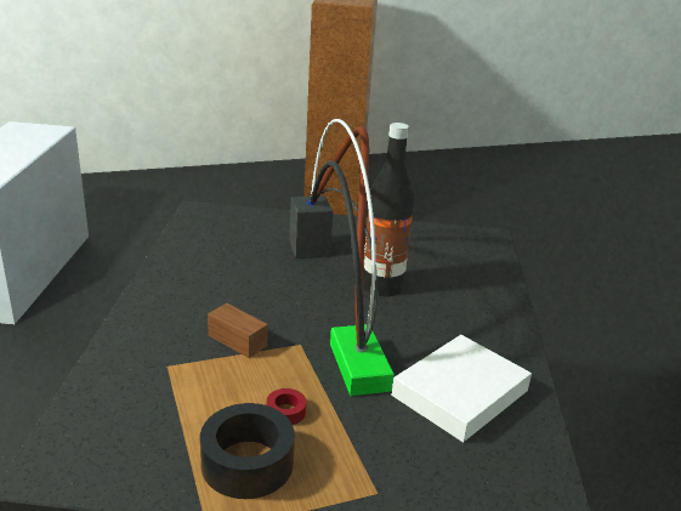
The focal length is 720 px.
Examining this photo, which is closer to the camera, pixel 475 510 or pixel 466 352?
pixel 475 510

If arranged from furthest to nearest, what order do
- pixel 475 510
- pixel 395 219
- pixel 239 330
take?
pixel 395 219
pixel 239 330
pixel 475 510

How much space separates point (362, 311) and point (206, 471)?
0.980 feet

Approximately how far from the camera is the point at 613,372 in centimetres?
211.5

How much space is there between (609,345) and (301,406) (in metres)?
1.541

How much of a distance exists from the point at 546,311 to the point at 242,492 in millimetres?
1733

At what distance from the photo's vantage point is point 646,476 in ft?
5.762

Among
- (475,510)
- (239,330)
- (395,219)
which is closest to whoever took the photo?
(475,510)

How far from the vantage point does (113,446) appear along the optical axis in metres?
0.912

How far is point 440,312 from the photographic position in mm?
1233

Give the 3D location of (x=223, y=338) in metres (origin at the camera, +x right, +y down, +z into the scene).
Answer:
(-0.181, 0.128, 1.108)

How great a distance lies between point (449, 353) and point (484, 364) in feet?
0.176

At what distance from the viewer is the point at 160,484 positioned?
862mm

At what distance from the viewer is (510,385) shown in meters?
1.018

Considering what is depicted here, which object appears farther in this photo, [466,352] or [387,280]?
[387,280]

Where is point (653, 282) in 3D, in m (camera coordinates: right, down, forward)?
(1.123, 0.096, 2.596)

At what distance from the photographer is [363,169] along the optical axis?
1033 mm

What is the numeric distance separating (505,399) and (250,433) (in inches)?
14.13

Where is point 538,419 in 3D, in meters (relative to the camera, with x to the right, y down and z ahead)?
(0.277, 0.229, 1.010)

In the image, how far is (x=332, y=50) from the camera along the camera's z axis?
7.661 feet

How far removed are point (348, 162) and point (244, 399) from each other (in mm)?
1612

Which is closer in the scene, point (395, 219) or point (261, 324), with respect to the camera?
point (261, 324)

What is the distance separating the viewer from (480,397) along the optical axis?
3.249 feet
